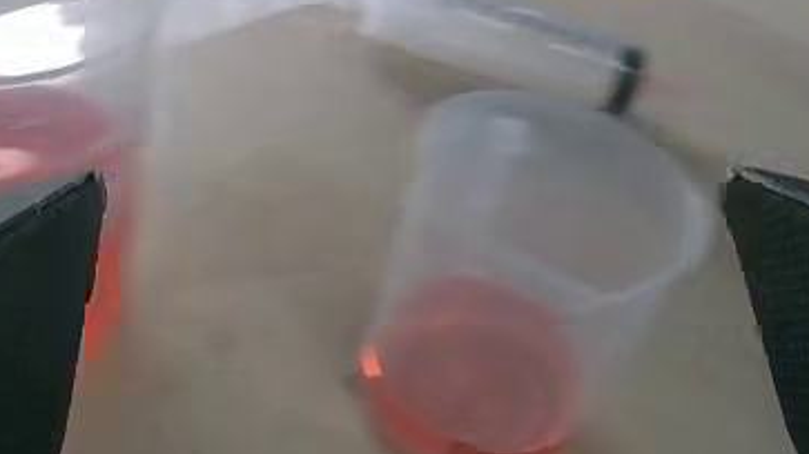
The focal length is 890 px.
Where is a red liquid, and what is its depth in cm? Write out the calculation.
Pixel: (471, 370)
Edges: (376, 342), (572, 420)
Apparent span = √((572 − 376)² + (420 − 342)²) = 211 px
Physical span ≈ 5.5 cm
Depth = focal length × physical span / apparent span = 890 × 5.5 / 211 = 23.2 cm
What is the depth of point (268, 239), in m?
0.29
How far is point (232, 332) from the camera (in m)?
0.26
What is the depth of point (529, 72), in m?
0.41
